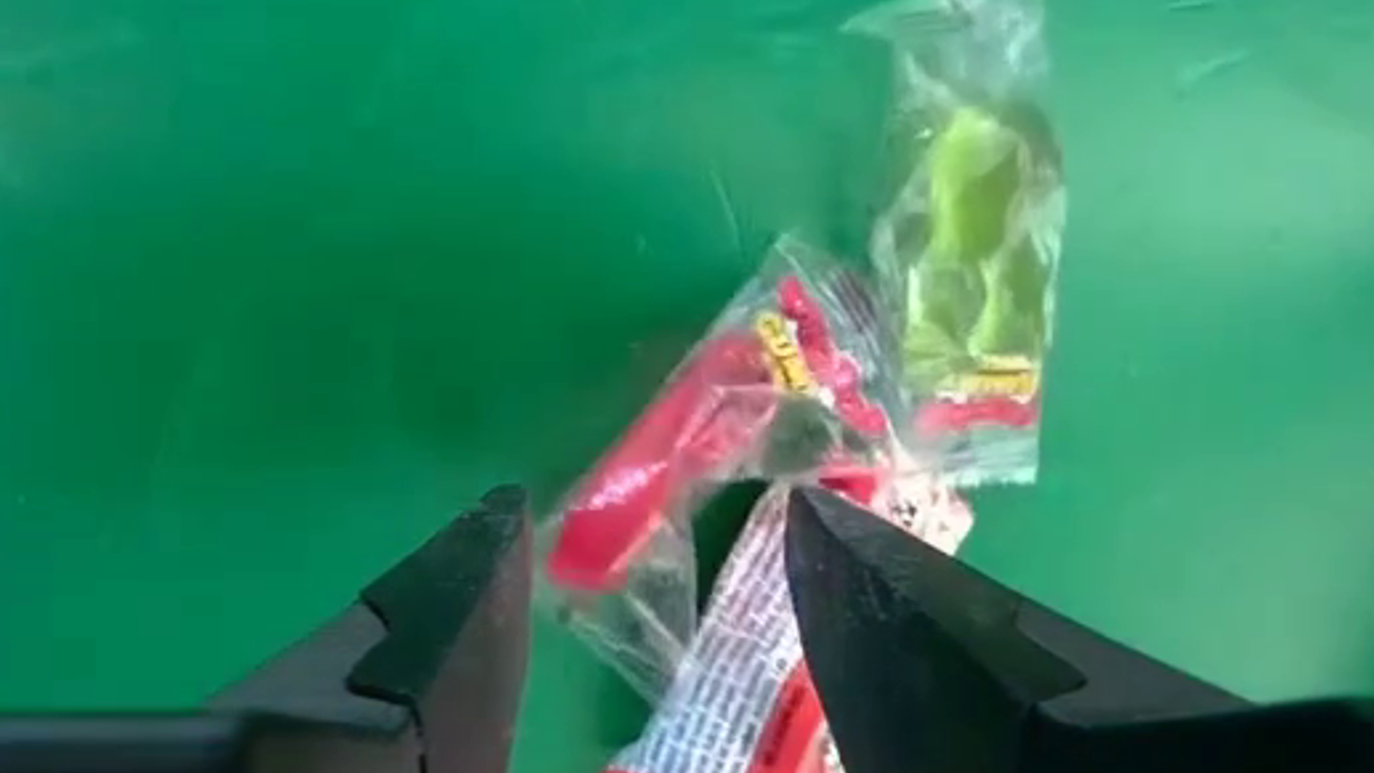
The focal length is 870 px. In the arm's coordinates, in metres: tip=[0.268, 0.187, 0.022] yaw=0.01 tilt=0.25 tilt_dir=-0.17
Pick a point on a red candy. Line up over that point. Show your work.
Red candy: at (673, 476)
Where the gripper would land: (653, 483)
Offset right in the image ≈ 0.003 m
Offset up in the image ≈ 0.000 m
Image right, in the arm's axes = (cos(yaw), sin(yaw)) = (cos(0.01), sin(0.01)) = (1.000, 0.010)
Image up, in the arm's axes = (-sin(yaw), cos(yaw)) = (-0.010, 1.000)
Move = offset right * image right + offset up * image up = 0.003 * (1.000, 0.010) + 0.000 * (-0.010, 1.000) = (0.003, 0.000) m
New position = tip + move = (0.268, 0.187) + (0.003, 0.000) = (0.271, 0.187) m
Length of the move = sqrt(0.003^2 + 0.000^2) = 0.003 m
Lined up already (within 0.02 m)? 0.003 < 0.02, so yes
